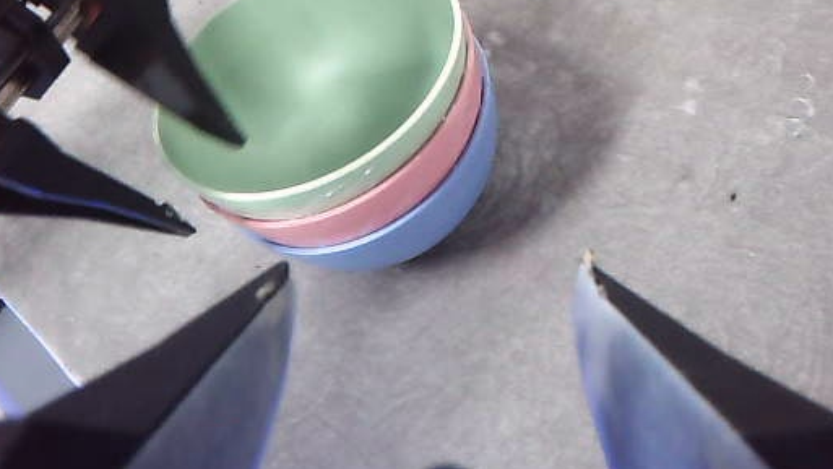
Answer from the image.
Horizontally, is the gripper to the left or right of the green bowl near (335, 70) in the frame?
Right.
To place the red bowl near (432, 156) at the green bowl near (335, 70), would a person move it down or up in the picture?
Up.
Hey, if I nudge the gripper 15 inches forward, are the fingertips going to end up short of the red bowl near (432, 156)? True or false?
False.
